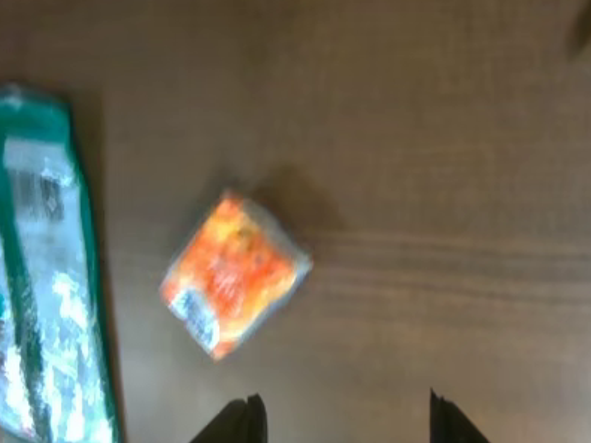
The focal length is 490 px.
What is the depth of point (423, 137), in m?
0.21
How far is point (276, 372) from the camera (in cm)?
28.4
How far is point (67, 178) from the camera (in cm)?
28.1
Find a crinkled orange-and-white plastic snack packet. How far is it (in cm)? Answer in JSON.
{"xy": [238, 272], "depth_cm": 24.1}
